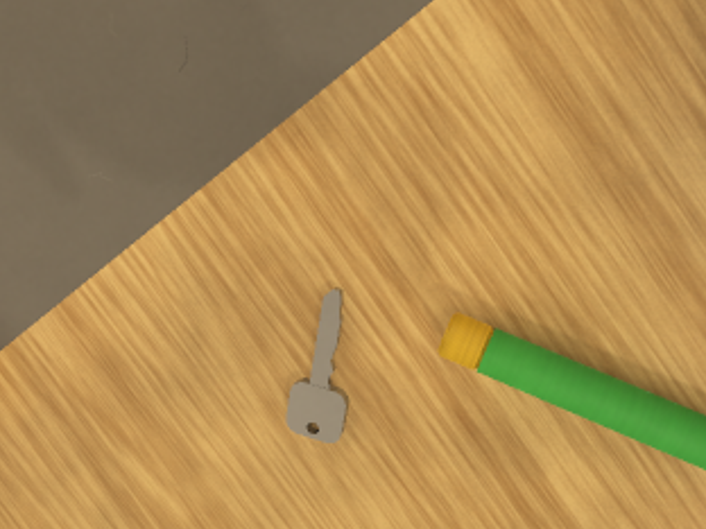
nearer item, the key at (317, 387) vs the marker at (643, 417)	marker
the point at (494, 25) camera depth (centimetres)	19.6
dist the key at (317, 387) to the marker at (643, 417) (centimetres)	9.1
